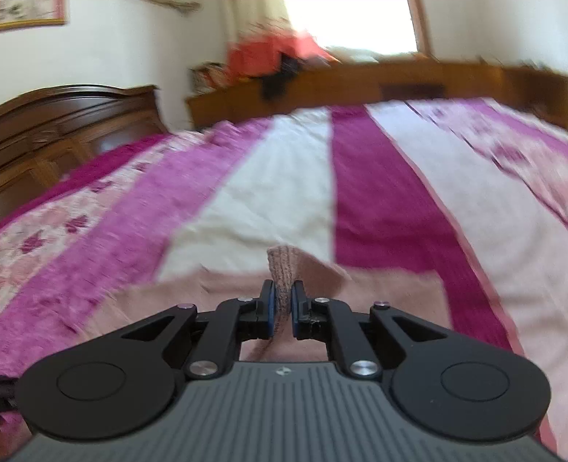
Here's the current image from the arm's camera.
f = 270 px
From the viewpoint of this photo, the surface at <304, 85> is 6 feet away.
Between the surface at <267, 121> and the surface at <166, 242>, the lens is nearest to the surface at <166, 242>.
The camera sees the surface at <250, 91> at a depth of 7 feet.
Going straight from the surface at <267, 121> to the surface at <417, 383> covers 4 feet.
